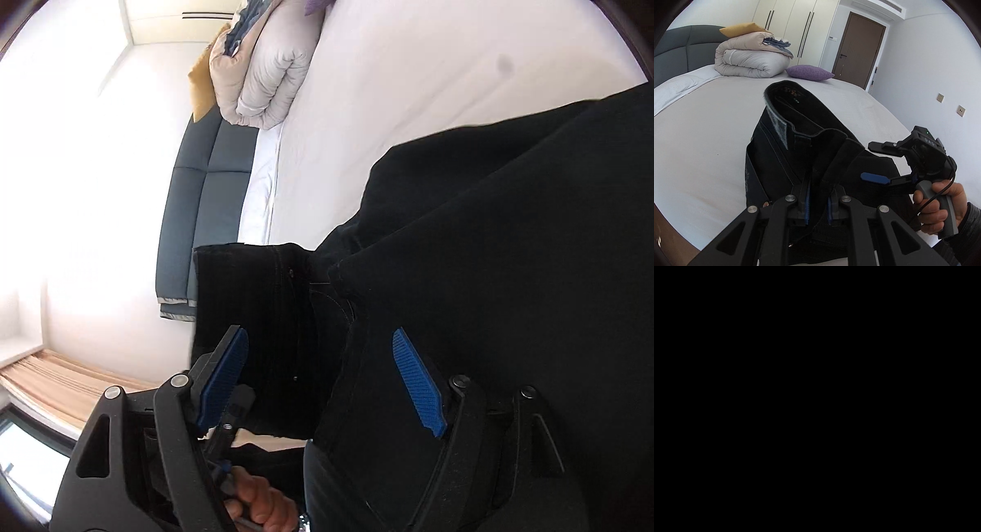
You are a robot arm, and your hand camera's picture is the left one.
closer to viewer the duvet located at (x=266, y=74) vs pixel (x=145, y=293): The duvet located at (x=266, y=74)
spatial distance the bed located at (x=388, y=74) to the duvet located at (x=266, y=74): 69.0 centimetres
direct distance pixel (x=465, y=112)–pixel (x=174, y=412): 18.0 centimetres
